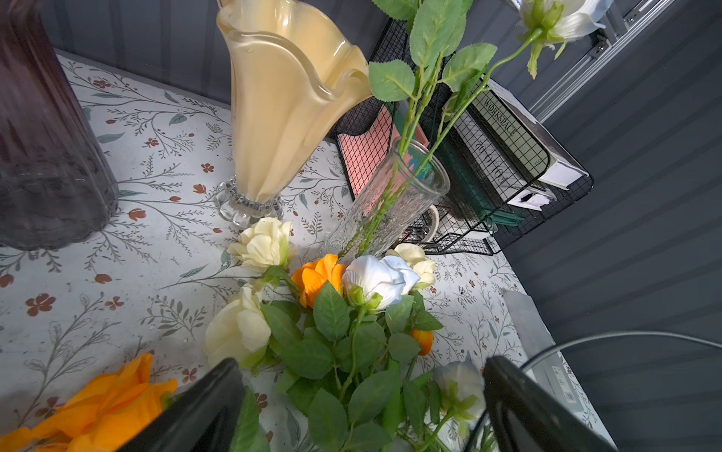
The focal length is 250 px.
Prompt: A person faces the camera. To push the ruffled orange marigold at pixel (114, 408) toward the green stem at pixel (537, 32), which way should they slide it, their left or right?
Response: left

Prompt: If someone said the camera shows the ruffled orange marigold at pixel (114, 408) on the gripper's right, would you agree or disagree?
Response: disagree

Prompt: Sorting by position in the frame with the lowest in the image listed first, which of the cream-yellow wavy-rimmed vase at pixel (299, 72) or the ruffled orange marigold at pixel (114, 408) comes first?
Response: the ruffled orange marigold

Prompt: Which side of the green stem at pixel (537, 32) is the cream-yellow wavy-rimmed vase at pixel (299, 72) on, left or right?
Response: left

